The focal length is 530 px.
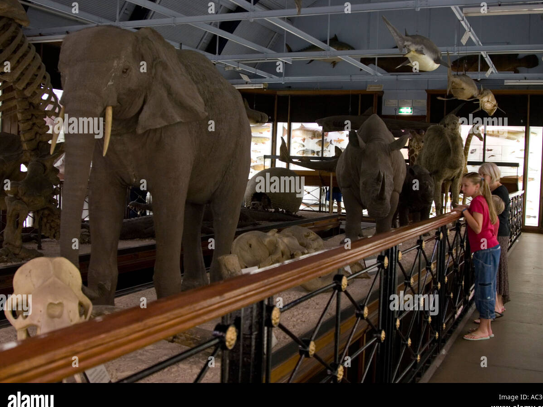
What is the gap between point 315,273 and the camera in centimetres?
170

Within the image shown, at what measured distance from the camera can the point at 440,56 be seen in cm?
719

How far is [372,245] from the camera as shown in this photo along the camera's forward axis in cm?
227

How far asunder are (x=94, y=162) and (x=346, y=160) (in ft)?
10.8

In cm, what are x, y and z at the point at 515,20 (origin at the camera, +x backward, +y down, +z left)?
(-1366, -474, -629)

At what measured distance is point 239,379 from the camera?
1.43 metres

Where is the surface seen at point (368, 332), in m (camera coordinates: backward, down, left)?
(-3.59, 0.88, -0.66)

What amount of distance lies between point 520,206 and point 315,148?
6.41 meters

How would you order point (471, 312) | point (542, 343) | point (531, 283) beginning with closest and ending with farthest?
point (542, 343), point (471, 312), point (531, 283)

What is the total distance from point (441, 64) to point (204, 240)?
4053 millimetres

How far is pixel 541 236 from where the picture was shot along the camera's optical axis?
11.7 metres

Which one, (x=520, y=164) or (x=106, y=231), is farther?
(x=520, y=164)

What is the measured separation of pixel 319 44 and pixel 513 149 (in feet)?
19.6

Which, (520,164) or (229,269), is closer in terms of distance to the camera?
(229,269)

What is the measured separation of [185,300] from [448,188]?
8.33 metres

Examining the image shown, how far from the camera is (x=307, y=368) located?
2.40 metres

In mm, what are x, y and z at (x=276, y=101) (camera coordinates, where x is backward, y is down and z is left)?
(-15603, -2994, -141)

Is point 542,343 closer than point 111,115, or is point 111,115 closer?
point 111,115

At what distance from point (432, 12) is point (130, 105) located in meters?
13.8

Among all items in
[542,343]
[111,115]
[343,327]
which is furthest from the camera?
[542,343]

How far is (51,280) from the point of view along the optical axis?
4.95 feet

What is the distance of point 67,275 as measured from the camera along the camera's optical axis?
156cm

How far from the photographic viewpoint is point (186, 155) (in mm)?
2661
